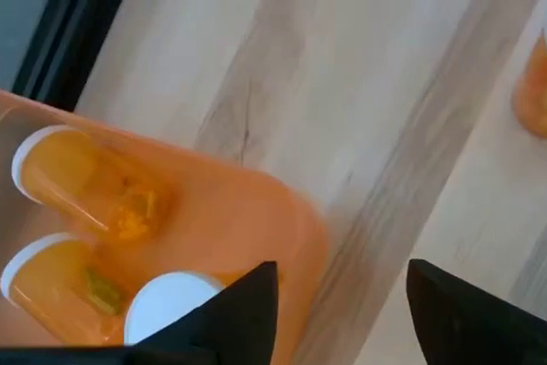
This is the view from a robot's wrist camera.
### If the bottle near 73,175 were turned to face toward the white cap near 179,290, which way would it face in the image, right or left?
Right

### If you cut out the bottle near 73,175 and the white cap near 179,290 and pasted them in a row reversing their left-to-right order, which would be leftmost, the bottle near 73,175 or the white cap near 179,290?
The white cap

